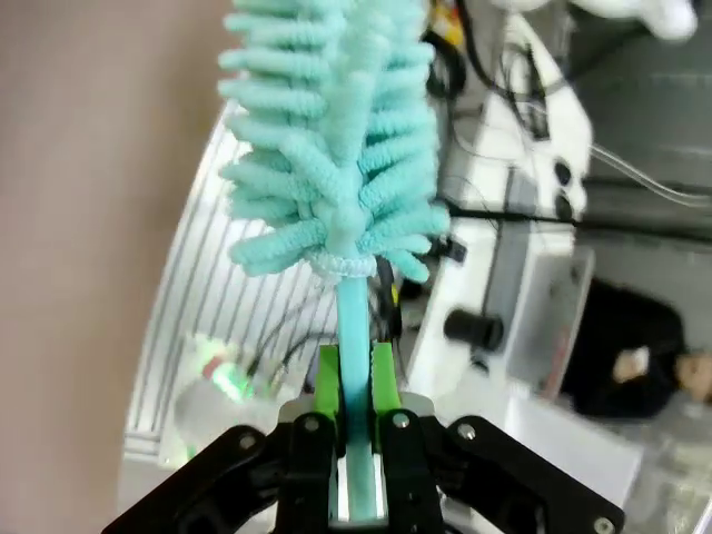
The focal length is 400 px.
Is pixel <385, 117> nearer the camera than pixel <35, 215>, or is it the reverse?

Pixel <385, 117>

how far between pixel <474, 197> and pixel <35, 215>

About 77.3cm

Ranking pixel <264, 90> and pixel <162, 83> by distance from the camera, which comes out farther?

Pixel <162, 83>

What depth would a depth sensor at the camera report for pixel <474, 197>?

About 82.1cm

